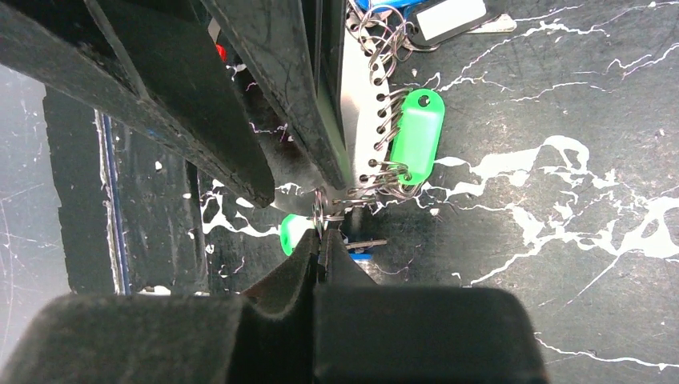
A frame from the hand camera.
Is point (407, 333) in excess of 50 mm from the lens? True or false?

False

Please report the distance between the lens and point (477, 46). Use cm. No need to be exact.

17 cm

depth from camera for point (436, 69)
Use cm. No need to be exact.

17 cm

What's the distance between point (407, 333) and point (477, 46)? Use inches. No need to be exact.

7 in

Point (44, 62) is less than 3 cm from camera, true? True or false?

False

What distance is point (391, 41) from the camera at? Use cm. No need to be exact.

17 cm

